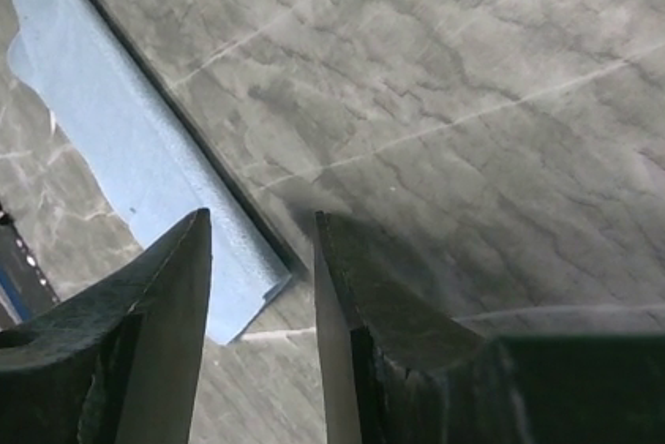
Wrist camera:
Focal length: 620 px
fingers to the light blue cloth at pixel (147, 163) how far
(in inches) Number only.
2.5

